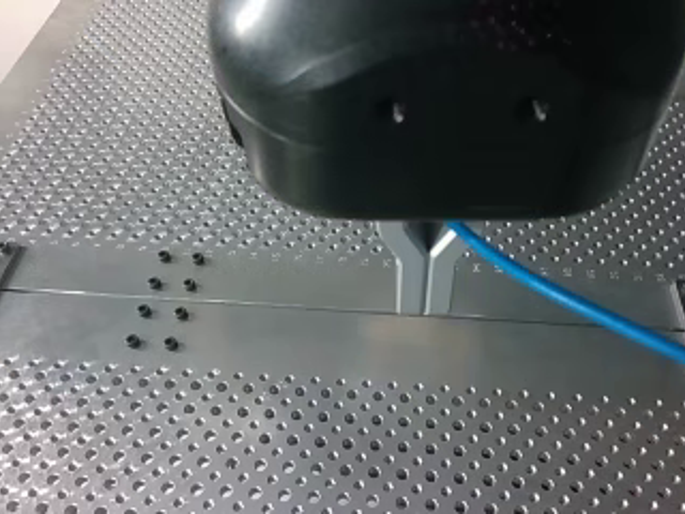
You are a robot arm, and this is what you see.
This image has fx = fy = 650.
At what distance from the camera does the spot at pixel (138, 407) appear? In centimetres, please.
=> 49.3
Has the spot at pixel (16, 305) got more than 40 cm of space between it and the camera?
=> yes
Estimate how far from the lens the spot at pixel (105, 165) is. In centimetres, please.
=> 67.0
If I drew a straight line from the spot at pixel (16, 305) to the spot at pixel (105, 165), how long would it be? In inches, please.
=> 7.0
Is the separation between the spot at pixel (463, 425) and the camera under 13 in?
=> no
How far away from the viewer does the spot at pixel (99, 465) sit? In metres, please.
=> 0.462
